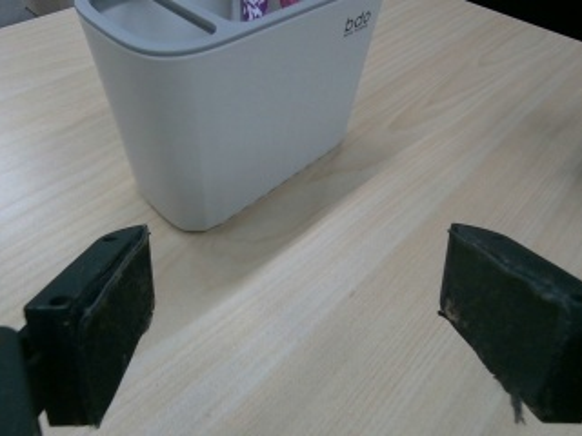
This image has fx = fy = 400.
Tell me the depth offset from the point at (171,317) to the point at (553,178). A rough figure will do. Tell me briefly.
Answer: 0.09 m farther.
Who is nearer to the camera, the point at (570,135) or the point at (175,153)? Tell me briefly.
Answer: Going with the point at (175,153).
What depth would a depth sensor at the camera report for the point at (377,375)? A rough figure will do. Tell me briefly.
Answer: 0.18 m or so.
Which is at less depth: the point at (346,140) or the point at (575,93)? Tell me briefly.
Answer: The point at (346,140).
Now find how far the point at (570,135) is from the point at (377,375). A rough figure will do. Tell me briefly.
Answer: Approximately 0.26 m.
